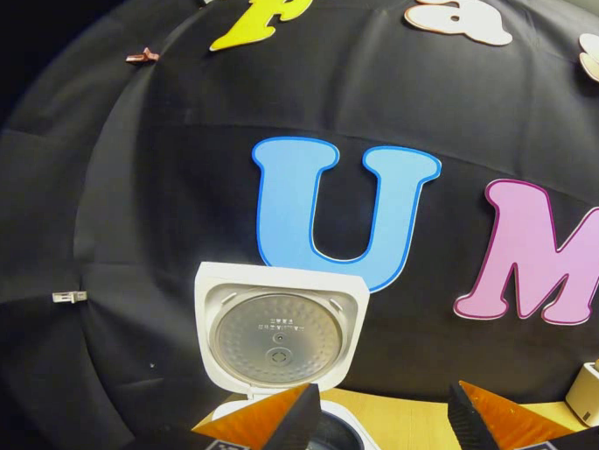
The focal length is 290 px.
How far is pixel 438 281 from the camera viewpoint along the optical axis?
452 millimetres

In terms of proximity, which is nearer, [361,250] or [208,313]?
[208,313]

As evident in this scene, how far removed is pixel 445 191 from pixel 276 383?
47.8 cm

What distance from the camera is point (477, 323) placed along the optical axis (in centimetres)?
43.8

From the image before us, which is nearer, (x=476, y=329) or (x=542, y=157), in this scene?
(x=542, y=157)

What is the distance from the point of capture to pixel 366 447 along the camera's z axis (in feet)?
0.89

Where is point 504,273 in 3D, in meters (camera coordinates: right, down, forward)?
(0.369, 0.095, 0.402)

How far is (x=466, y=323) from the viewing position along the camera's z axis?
44.6cm

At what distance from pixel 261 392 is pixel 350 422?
16.3 cm

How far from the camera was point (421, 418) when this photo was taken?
19.09 inches

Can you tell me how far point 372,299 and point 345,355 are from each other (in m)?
0.14

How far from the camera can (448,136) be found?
0.41 meters

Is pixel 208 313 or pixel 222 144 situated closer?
pixel 208 313

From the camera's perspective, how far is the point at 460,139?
0.41m

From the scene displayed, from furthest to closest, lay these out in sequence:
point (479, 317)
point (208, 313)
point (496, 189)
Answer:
point (479, 317)
point (496, 189)
point (208, 313)

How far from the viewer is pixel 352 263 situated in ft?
1.61

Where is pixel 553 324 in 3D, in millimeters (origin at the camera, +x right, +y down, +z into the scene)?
(525, 233, 372)

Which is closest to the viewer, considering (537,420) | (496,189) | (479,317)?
(537,420)

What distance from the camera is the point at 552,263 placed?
0.36 m

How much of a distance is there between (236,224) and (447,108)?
1.544 ft

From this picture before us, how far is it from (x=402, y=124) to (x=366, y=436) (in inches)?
23.17

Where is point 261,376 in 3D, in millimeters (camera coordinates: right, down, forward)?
(-80, 271, 399)

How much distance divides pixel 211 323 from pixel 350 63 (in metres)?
0.56
